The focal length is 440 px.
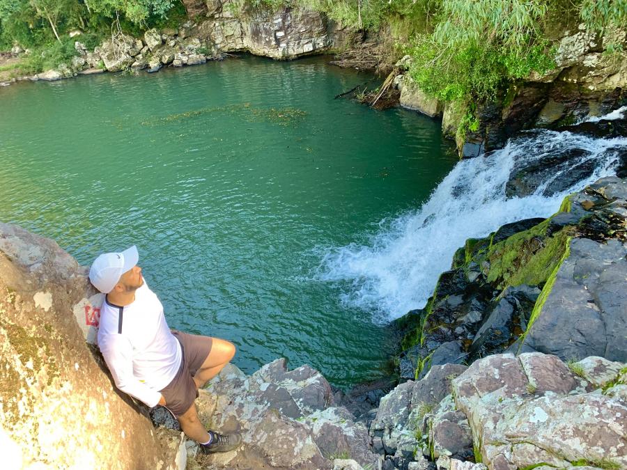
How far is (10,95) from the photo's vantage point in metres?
39.4

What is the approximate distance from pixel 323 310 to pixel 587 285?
677 cm

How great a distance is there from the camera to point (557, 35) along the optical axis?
15047 millimetres

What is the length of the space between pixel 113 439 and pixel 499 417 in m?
3.82

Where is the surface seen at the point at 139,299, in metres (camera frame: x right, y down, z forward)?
(-1.72, 0.64, 4.34)

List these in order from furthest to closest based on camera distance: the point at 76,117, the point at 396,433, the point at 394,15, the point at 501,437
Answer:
the point at 76,117
the point at 394,15
the point at 396,433
the point at 501,437

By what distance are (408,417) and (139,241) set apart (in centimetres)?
1244

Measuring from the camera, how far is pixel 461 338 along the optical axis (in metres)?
9.09

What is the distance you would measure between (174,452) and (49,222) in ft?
52.3

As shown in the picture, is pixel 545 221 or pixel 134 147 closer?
pixel 545 221

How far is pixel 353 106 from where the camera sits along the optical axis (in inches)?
1017

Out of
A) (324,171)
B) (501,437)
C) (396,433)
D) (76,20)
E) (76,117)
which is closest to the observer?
(501,437)

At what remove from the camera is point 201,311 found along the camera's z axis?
12.4 meters

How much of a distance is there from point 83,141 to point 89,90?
14738mm

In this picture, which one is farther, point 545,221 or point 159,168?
point 159,168

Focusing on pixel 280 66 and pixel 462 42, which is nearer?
pixel 462 42

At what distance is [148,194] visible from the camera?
19.1 m

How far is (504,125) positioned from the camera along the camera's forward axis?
17297 mm

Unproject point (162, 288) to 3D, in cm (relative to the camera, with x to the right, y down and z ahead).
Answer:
(-459, 163, 1337)

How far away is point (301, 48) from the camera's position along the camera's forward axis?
39.2 m

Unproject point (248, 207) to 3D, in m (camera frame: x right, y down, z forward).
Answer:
(-2.54, -1.06, 17.11)

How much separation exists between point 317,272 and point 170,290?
14.7ft

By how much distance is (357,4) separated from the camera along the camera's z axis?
2505 centimetres
